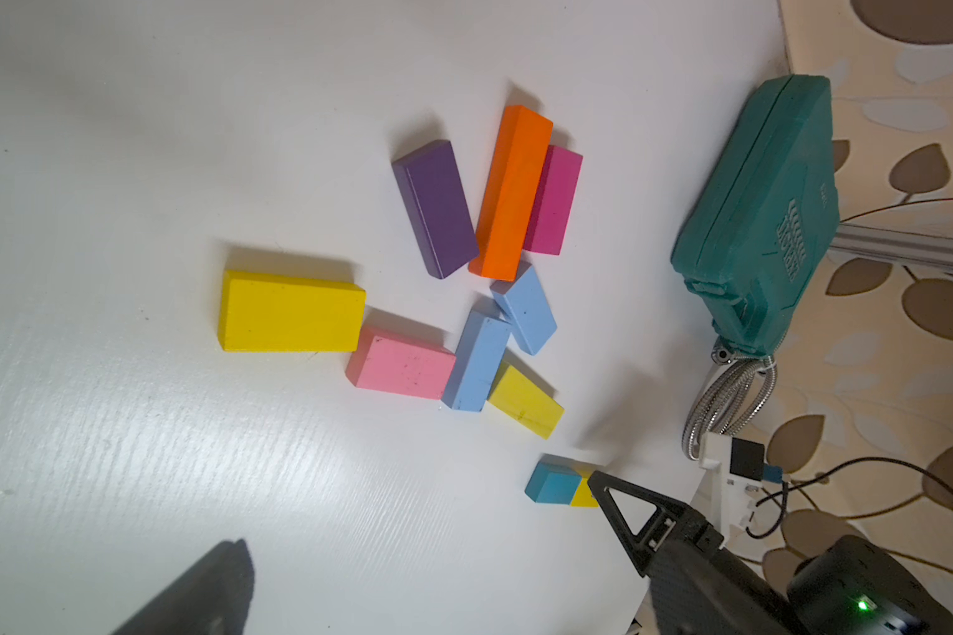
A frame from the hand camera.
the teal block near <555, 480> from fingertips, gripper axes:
Right: 0.09 meters, down: 0.19 meters, forward: 0.21 meters
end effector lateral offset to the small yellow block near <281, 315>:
Left: 0.07 meters
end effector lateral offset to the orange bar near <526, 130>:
Right: 0.04 meters
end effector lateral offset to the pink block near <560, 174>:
Right: 0.07 meters
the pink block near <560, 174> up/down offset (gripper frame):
Up: 0.05 meters
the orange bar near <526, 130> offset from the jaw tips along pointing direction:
0.19 meters
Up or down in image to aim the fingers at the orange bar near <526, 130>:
Up
